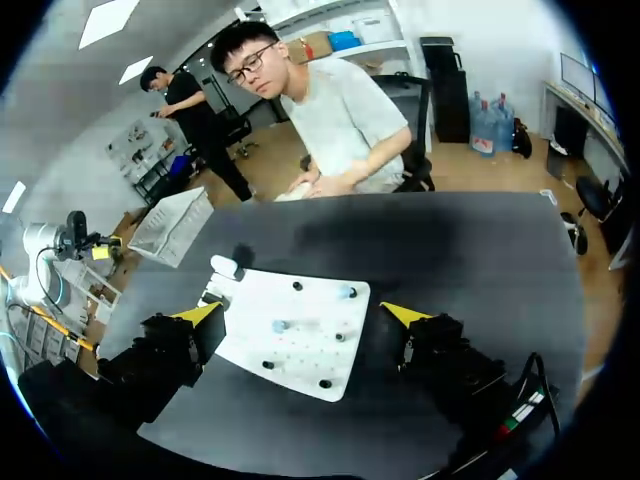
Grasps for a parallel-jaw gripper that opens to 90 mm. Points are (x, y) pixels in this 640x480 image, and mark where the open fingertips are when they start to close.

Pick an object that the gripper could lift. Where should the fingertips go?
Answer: [[227, 291], [234, 253]]

